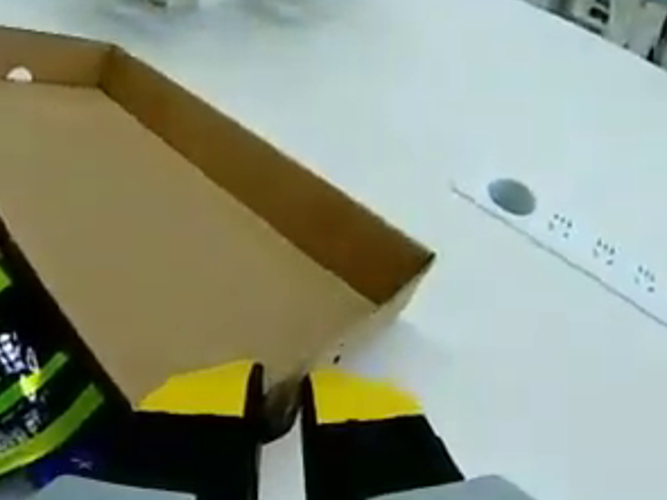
The flush socket strip at (x=604, y=254) is at a depth of 0.326 metres.
Between the point at (x=525, y=433) and the shoe box at (x=96, y=234), the one more in the foreground is the shoe box at (x=96, y=234).
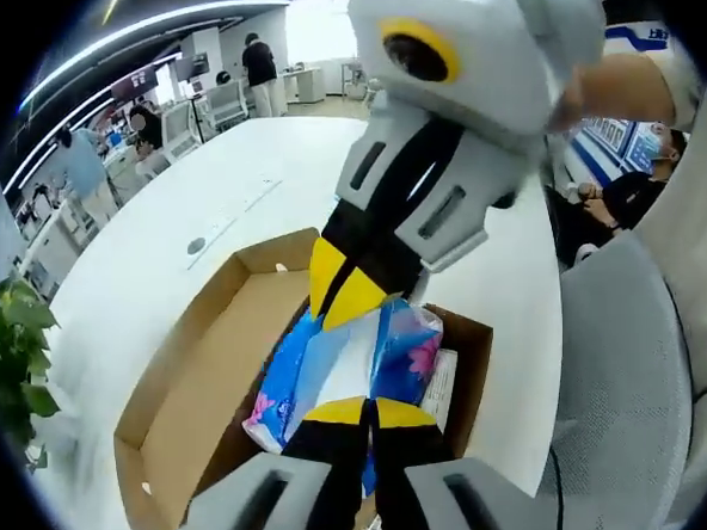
The white worktop at (x=180, y=239) is at a depth of 0.412 metres.
Between the point at (x=222, y=353) and the printed leaflet at (x=437, y=382), the one more in the foreground is the printed leaflet at (x=437, y=382).
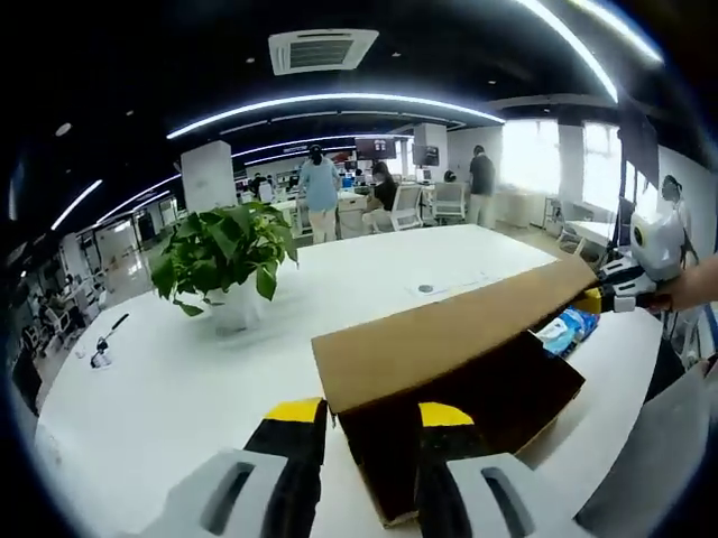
The blue-and-white soft pack at (x=567, y=328) is at a depth of 0.341 metres.
Between the box at (x=505, y=392) and the potted green plant at (x=224, y=252), the one more in the foreground is the box.
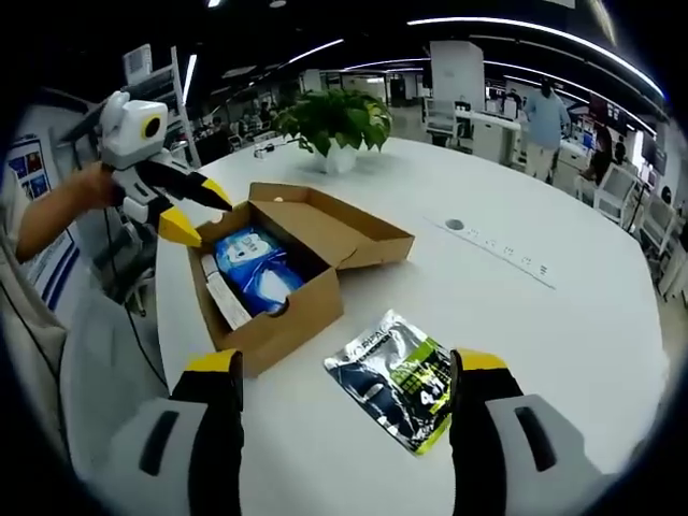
The flush socket strip at (x=501, y=253) is at a depth of 0.355 metres.
Between the potted plant at (x=335, y=116) and the open brown cardboard shoe box at (x=282, y=312), the one more in the foreground is the open brown cardboard shoe box.
